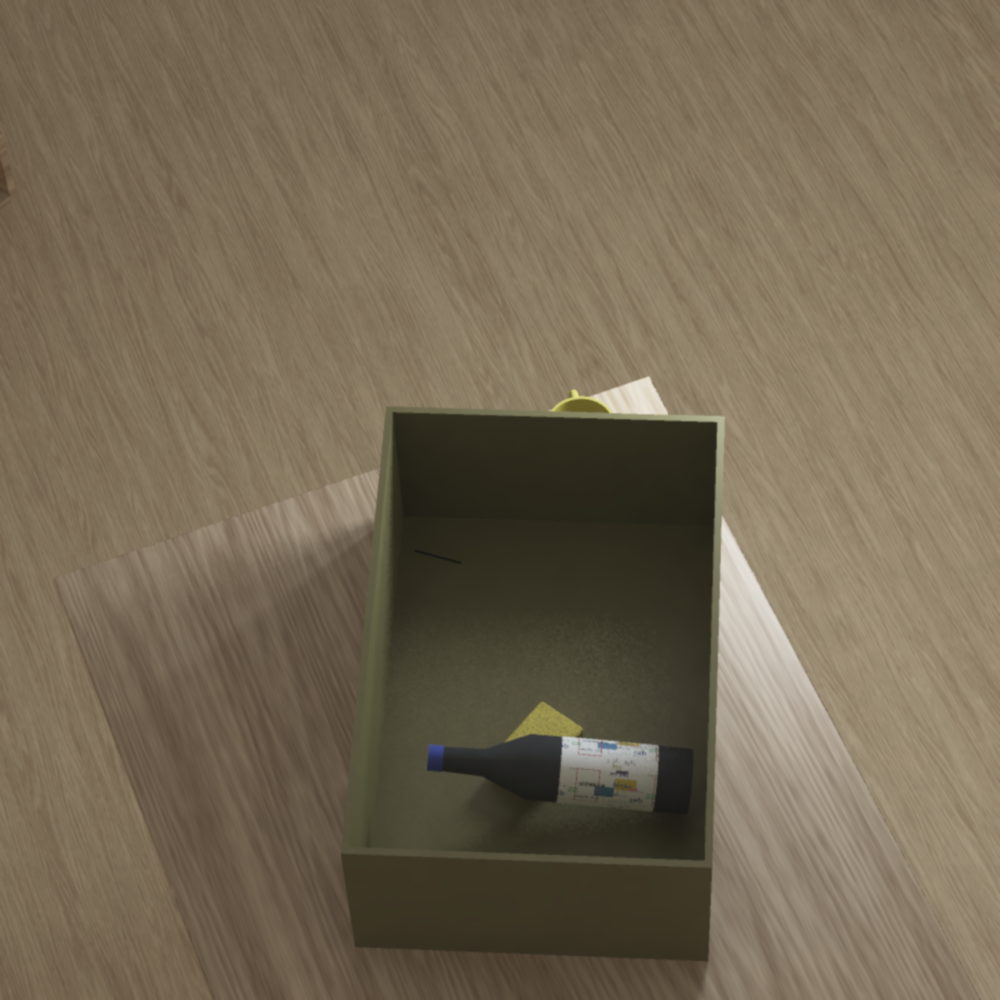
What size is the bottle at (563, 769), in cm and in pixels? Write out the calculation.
Real span ≈ 30.0 cm
Edges: (428, 757), (691, 781)
Span in pixels = √((691 − 428)² + (781 − 757)²) = 264 px
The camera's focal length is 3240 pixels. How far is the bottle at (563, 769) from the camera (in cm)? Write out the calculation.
Depth = focal length × real span ÷ span in pixels = 3240 × 30.0 ÷ 264 = 368.2 cm
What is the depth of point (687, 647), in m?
3.88
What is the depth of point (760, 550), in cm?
508.6
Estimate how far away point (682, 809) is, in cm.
368.7
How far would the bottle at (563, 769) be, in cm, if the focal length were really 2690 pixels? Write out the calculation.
Depth = focal length × real span ÷ span in pixels = 2690 × 30.0 ÷ 264 = 305.7 cm
